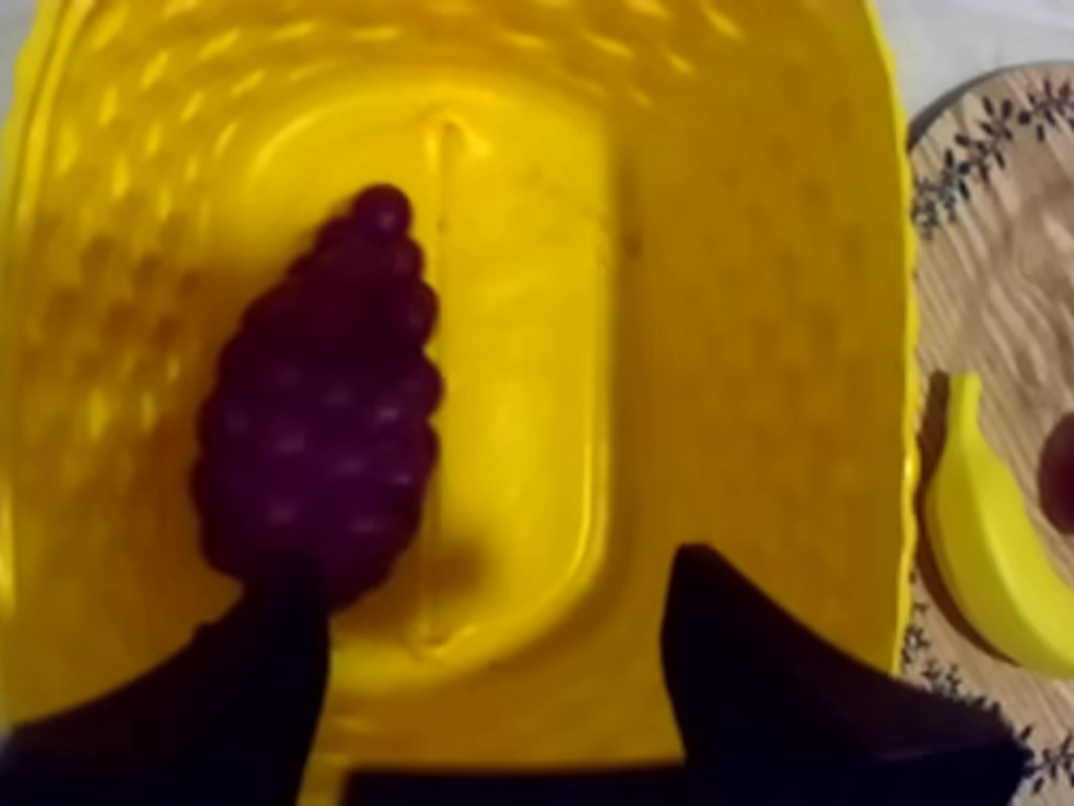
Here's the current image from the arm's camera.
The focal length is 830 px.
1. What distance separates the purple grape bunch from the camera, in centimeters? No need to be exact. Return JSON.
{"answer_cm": 20}
